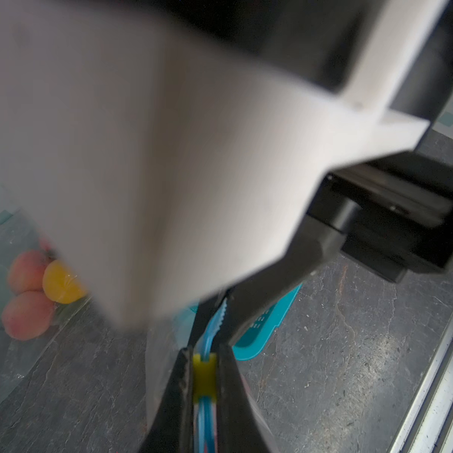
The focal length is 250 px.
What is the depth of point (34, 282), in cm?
41.5
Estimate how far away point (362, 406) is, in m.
0.365
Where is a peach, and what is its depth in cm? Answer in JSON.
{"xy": [27, 315], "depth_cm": 38.9}
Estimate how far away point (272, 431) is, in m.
0.358
